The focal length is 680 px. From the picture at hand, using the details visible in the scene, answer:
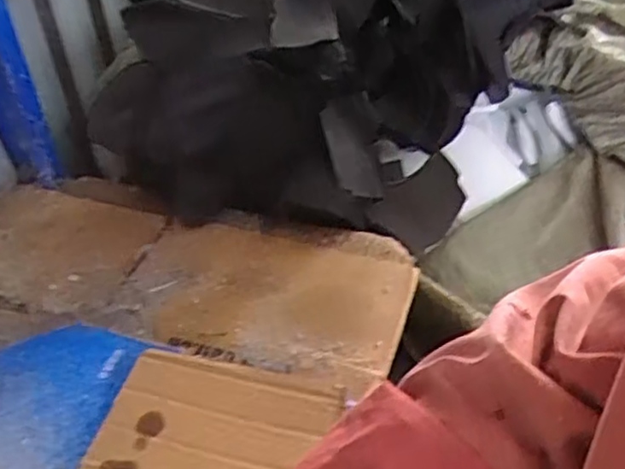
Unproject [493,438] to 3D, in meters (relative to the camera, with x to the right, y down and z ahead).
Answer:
(0.072, 0.081, 0.275)

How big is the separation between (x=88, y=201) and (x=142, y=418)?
28.1cm

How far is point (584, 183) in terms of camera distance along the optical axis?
0.876m

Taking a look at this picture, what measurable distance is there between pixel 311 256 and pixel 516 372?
0.348m

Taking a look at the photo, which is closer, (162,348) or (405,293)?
(162,348)

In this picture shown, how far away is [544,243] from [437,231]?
0.152 metres

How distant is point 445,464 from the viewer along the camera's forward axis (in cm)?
26.7

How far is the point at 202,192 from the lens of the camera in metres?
0.717

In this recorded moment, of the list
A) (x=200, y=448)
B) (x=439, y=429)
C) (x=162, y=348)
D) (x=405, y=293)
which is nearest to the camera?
(x=439, y=429)

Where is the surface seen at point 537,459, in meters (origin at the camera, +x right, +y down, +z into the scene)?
(0.088, 0.088, 0.274)

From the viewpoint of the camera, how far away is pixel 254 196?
732 mm

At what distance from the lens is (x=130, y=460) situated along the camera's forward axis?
0.454 metres

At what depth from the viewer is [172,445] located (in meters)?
0.462

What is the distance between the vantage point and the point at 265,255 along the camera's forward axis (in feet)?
2.003

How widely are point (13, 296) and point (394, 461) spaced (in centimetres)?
43.1

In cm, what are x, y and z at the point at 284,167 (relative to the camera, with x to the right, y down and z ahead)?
(-2.9, -7.0, 70.8)

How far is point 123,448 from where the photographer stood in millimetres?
460

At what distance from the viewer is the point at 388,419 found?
0.942ft

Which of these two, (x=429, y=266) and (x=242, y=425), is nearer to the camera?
(x=242, y=425)

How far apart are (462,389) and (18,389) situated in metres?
0.355

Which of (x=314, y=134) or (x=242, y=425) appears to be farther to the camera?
(x=314, y=134)

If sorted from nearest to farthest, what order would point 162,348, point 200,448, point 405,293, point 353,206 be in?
point 200,448
point 162,348
point 405,293
point 353,206

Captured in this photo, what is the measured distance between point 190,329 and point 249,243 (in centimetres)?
10.7
